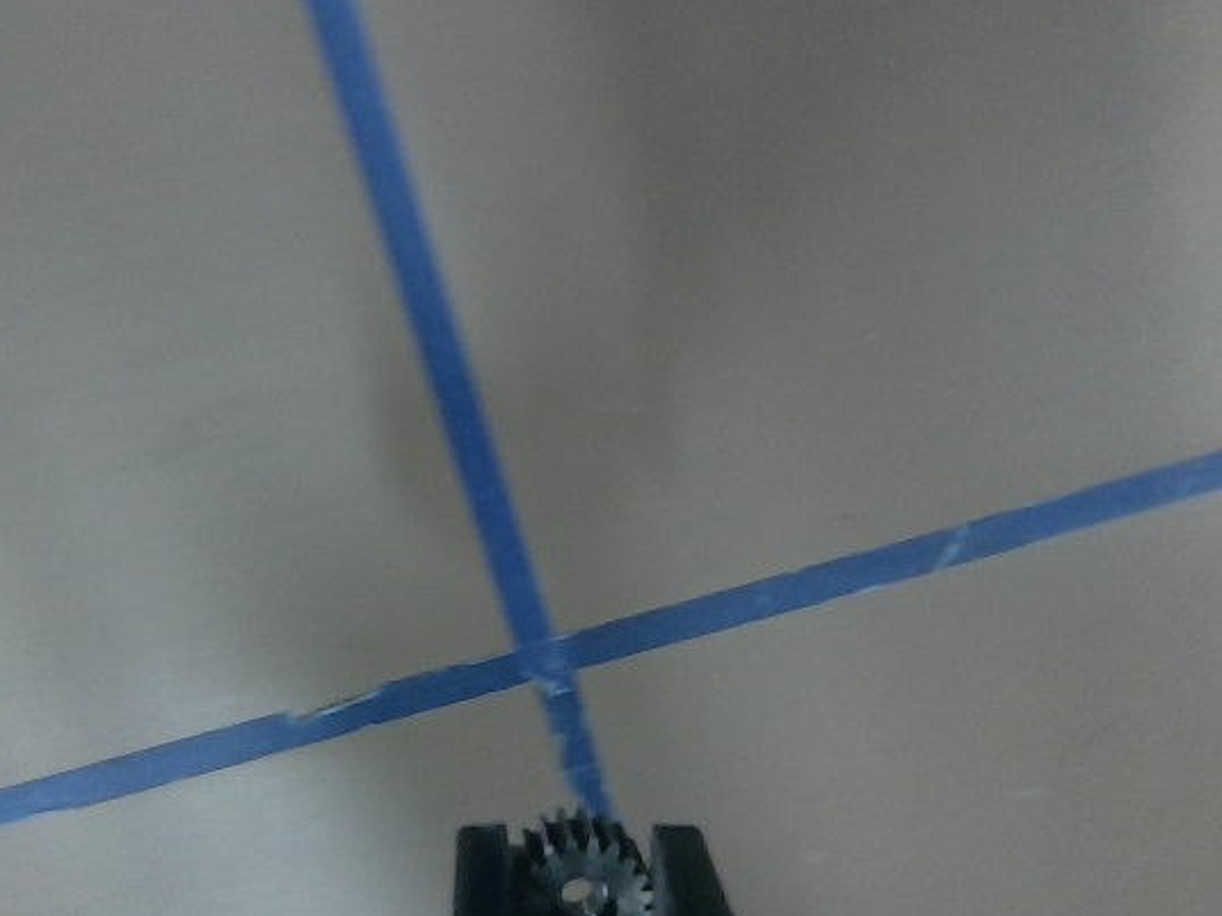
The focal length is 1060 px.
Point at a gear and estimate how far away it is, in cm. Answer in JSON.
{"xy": [585, 894], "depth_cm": 14.5}
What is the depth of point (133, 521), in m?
0.24
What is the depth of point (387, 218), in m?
0.23
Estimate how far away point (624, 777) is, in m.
0.27
